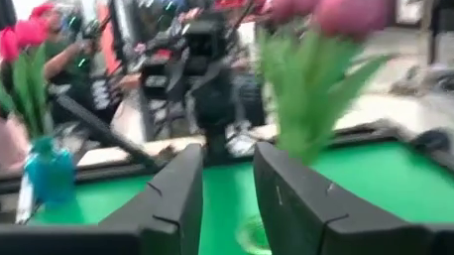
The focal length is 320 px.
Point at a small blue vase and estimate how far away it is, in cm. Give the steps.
Location: (49, 161)
Edges: (49, 137), (49, 204)
Size in the image = 204 - 137 = 67 px
True size ≈ 13.0 cm
Distance from the camera = focal length * true size / size in the image = 320 * 13.0 / 67 = 62.1 cm
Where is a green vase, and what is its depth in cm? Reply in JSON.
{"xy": [251, 231], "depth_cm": 26.3}
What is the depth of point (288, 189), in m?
0.076
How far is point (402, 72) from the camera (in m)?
4.125
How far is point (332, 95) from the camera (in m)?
0.216
